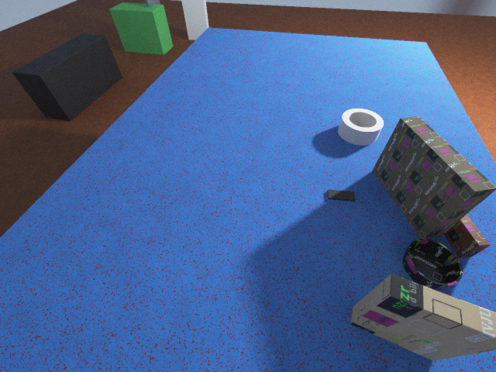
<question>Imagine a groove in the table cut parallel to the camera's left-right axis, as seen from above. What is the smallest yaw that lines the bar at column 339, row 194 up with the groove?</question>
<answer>7 degrees</answer>
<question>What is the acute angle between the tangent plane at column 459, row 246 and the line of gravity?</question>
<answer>0 degrees</answer>
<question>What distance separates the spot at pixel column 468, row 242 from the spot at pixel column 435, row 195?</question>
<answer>108 mm</answer>
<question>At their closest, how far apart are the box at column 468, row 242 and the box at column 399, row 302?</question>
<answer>181 mm</answer>
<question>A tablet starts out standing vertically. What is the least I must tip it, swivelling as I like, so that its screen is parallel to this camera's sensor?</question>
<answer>50 degrees</answer>
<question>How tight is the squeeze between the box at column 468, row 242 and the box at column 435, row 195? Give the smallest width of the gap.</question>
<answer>12 mm</answer>
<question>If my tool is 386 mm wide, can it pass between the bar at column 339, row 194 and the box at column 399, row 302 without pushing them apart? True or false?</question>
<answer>False</answer>
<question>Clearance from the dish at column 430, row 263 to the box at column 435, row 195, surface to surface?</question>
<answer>17 mm</answer>
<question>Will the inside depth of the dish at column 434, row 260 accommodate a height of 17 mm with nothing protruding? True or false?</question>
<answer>True</answer>
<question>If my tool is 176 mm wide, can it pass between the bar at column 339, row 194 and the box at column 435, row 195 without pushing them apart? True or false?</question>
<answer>False</answer>
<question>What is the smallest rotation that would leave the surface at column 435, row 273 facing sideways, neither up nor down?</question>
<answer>90 degrees</answer>
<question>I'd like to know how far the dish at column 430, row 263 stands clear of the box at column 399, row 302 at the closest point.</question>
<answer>82 mm</answer>
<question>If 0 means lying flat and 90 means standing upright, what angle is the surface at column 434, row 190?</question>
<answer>90 degrees</answer>
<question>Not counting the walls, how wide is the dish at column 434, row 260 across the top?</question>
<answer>82 mm</answer>
